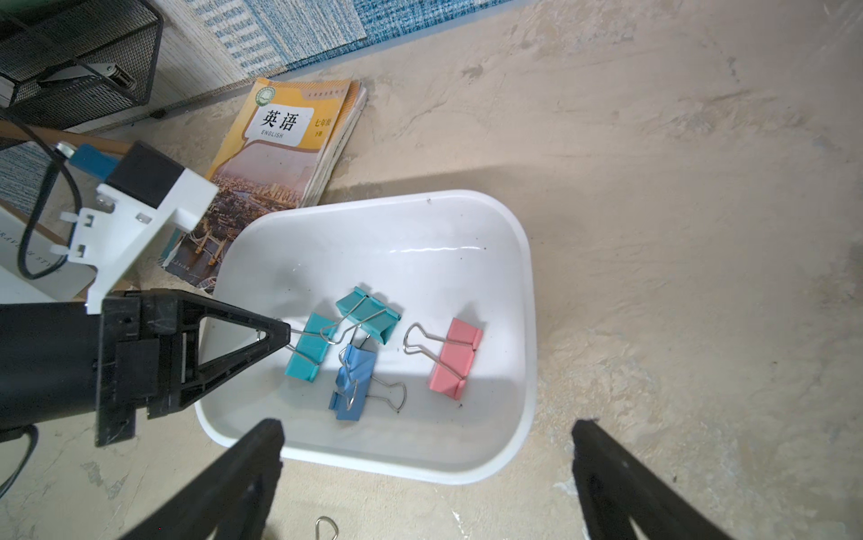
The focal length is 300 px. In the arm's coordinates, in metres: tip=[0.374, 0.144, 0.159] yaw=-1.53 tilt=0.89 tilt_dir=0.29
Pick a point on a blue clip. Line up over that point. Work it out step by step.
Blue clip: pixel (304, 364)
Where the gripper would land: (484, 419)
Error right in the image ≈ -0.155 m
Error up in the image ≈ 0.038 m
Image right, in the arm's axes = (cos(yaw), sin(yaw)) = (cos(-1.53), sin(-1.53)) = (0.041, -0.999)
Image up, in the arm's axes = (-sin(yaw), cos(yaw)) = (0.999, 0.041)
Move = error right · image right + error up · image up = -0.155 · (0.041, -0.999) + 0.038 · (0.999, 0.041) = (0.032, 0.156) m
Target = tip + move = (0.374, 0.144) + (0.032, 0.156) = (0.406, 0.300) m
Distance to move = √(0.032² + 0.156²) = 0.159 m
Lined up already (within 0.02 m)? 0.159 ≥ 0.02, so no
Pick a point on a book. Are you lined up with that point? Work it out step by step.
Book: pixel (271, 169)
Where the gripper would land: (484, 419)
Error right in the image ≈ -0.227 m
Error up in the image ≈ 0.240 m
Image right, in the arm's axes = (cos(yaw), sin(yaw)) = (cos(-1.53), sin(-1.53)) = (0.041, -0.999)
Image up, in the arm's axes = (-sin(yaw), cos(yaw)) = (0.999, 0.041)
Move = error right · image right + error up · image up = -0.227 · (0.041, -0.999) + 0.240 · (0.999, 0.041) = (0.230, 0.237) m
Target = tip + move = (0.374, 0.144) + (0.230, 0.237) = (0.604, 0.381) m
Distance to move = √(0.230² + 0.237²) = 0.330 m
Lined up (within 0.02 m)? 0.330 ≥ 0.02, so no
